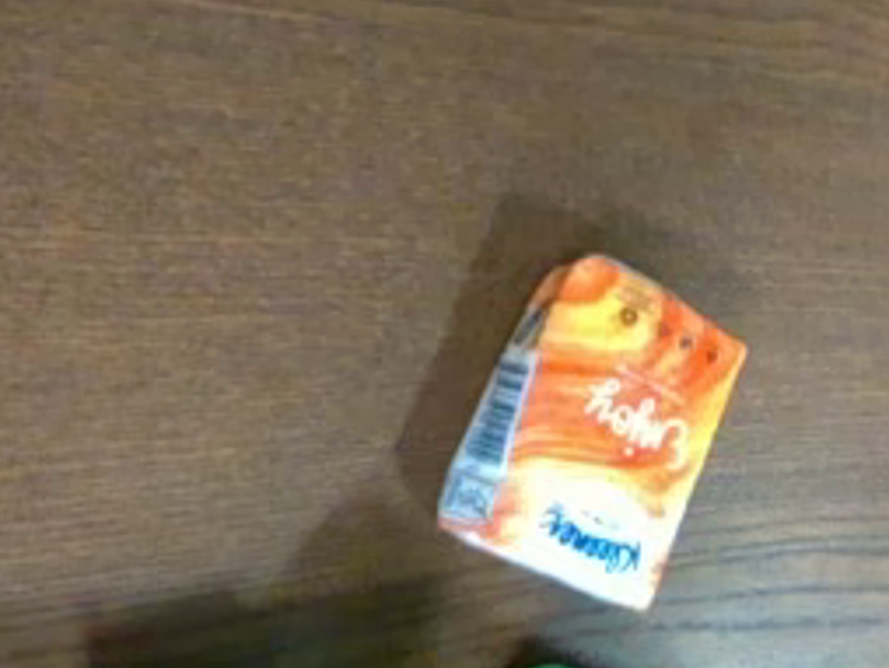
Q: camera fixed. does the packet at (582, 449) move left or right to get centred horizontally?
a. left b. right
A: a.
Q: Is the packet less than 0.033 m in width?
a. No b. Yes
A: a.
